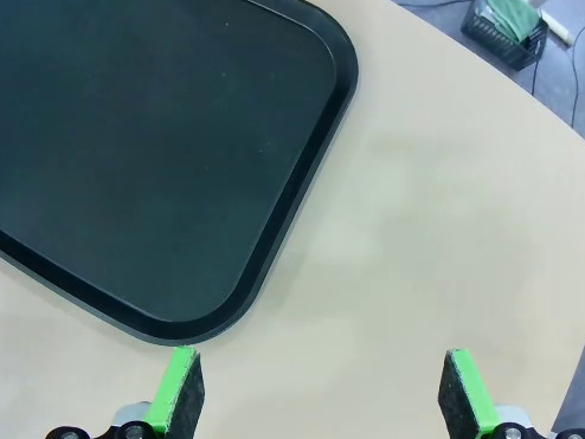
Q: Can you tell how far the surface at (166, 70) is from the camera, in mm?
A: 288 mm
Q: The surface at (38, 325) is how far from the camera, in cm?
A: 25.4 cm
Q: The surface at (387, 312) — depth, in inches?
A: 11.5 in
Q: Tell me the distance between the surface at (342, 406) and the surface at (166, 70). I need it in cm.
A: 27.1 cm
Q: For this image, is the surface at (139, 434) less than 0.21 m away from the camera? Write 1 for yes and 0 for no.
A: 1
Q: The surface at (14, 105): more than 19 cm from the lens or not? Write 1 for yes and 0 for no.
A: 1
